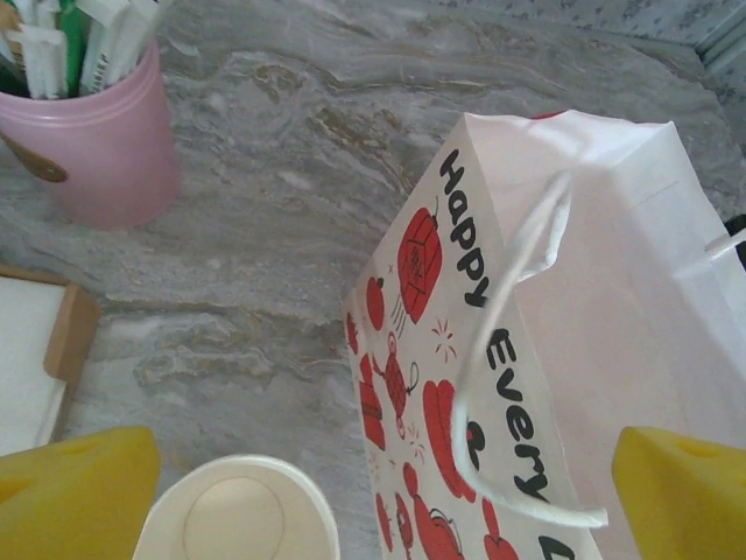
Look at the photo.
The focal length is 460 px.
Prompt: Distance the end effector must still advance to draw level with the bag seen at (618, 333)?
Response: 15.1 centimeters.

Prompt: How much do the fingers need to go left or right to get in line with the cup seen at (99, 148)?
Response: 18.1 centimeters to the left.

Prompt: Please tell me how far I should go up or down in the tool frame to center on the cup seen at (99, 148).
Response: 2.3 centimeters up.

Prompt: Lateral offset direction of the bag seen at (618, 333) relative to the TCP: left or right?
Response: Right.

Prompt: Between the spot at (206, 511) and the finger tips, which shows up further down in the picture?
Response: The spot at (206, 511).

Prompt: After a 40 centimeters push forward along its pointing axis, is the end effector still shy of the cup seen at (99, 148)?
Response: No.

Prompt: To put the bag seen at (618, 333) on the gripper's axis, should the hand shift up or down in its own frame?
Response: Down.

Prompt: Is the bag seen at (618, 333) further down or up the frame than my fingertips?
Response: Up.

